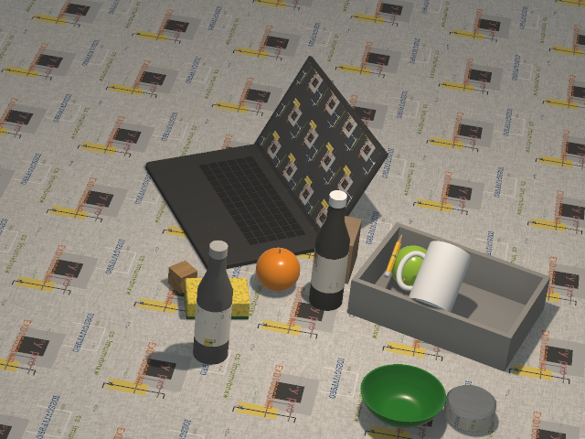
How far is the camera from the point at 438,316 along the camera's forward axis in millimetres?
3267

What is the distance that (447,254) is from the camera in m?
3.287

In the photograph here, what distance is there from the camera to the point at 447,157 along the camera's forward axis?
3.779 m

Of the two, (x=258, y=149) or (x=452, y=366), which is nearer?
(x=452, y=366)

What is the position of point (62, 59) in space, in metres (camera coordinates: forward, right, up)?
(3.950, -0.480, 0.333)

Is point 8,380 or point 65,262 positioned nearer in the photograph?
point 8,380

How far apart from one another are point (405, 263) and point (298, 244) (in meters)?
0.252

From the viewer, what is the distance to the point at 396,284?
11.249ft

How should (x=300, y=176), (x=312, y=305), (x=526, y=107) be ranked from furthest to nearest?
(x=526, y=107), (x=300, y=176), (x=312, y=305)

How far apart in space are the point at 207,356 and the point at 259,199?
47.5 cm

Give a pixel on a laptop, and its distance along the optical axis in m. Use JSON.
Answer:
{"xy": [274, 176], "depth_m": 3.656}

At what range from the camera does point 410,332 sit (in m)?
3.313

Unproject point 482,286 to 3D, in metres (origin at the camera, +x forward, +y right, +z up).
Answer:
(3.436, 0.344, -0.122)

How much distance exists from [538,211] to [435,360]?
517mm

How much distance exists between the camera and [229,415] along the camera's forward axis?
3.115 m

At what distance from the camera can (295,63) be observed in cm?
401.7

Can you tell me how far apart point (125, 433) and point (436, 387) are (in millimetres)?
523

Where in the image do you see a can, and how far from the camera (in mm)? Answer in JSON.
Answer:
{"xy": [470, 408], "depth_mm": 3127}

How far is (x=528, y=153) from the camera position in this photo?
3.817 m
